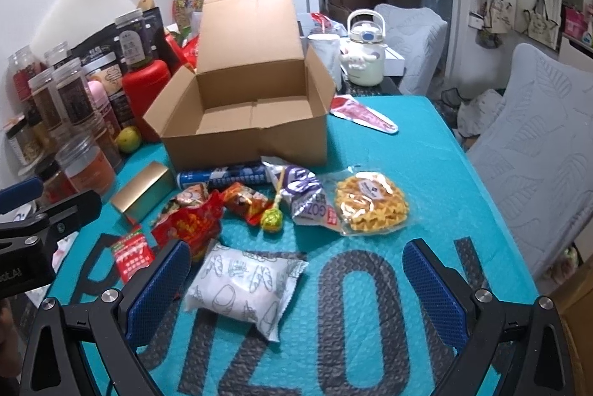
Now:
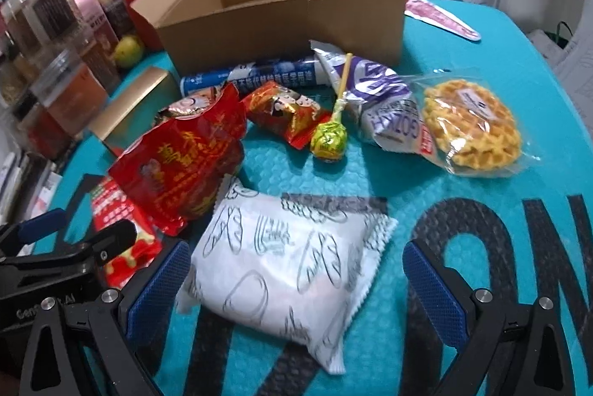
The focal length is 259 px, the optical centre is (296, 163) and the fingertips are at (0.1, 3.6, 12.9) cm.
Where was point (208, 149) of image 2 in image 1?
[203, 224]
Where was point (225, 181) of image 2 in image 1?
[211, 242]
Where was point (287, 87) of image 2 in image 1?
[247, 186]
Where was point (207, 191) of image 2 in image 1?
[201, 247]
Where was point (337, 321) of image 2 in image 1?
[271, 310]
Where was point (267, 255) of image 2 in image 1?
[235, 277]
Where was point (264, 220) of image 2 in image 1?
[233, 261]
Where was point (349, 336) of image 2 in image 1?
[282, 327]
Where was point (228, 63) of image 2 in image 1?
[210, 166]
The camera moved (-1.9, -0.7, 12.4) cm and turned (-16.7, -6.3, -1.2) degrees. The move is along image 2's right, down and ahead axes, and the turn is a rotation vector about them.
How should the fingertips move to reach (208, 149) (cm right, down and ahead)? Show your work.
Same point in image 1: (203, 224)
Lens distortion: too large to triangulate
Depth ≈ 14.1 cm
Right of the camera ≈ -5.0 cm
Down from the camera ≈ -0.8 cm
From the fingertips = (right, down, depth) - fingertips = (-5.0, -0.8, 14.1) - (0.1, 3.6, 12.9) = (-5.1, -4.4, 1.2) cm
Is that point where the fingertips would close? no
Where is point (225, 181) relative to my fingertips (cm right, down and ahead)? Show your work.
Same point in image 1: (211, 242)
Lens distortion: too large to triangulate
Depth ≈ 15.6 cm
Right of the camera = (x - centre x) * depth / focal length = (225 - 296) * 15.6 / 259 = -4.3 cm
Down from the camera = (y - centre y) * depth / focal length = (181 - 163) * 15.6 / 259 = 1.1 cm
From the fingertips = (right, down, depth) - fingertips = (-4.3, 1.1, 15.6) - (0.1, 3.6, 12.9) = (-4.4, -2.5, 2.7) cm
Is that point where the fingertips would close? no
